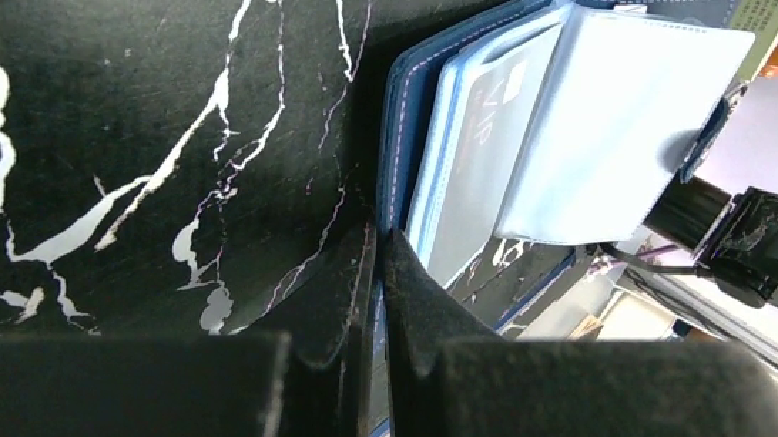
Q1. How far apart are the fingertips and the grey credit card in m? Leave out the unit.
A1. 0.053

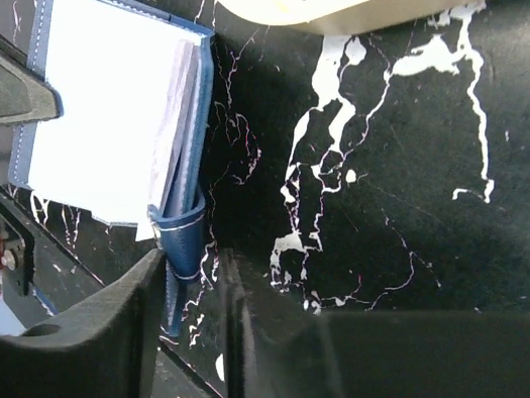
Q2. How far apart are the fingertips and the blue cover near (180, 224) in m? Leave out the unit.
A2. 0.013

